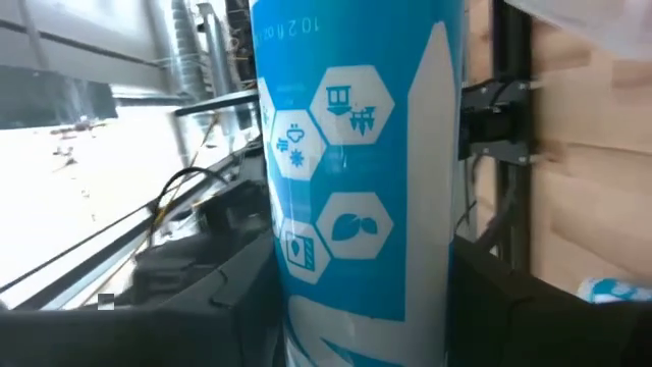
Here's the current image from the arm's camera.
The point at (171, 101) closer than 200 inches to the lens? yes
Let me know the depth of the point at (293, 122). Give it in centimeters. 6.9 centimeters
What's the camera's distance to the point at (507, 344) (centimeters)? 6.2 centimeters
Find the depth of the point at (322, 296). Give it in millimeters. 75 millimeters
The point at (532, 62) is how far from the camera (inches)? 18.5 inches
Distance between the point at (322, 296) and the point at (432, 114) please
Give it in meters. 0.046 meters
